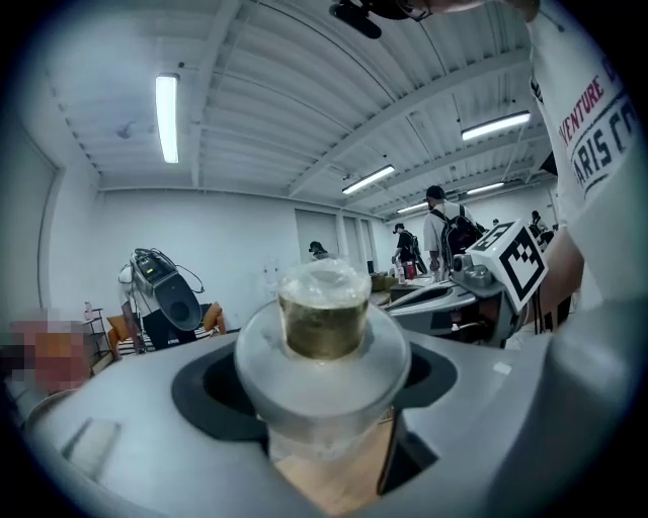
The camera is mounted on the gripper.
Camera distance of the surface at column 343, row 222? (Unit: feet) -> 15.1 feet
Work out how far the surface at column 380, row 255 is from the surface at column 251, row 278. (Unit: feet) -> 13.5 feet
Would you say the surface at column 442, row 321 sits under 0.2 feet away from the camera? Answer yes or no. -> No
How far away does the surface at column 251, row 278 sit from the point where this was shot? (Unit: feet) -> 9.0 feet
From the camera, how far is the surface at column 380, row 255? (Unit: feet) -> 16.7 feet
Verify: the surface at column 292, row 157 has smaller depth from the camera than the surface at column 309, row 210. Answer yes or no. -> Yes
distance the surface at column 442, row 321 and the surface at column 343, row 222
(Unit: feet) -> 15.3 feet
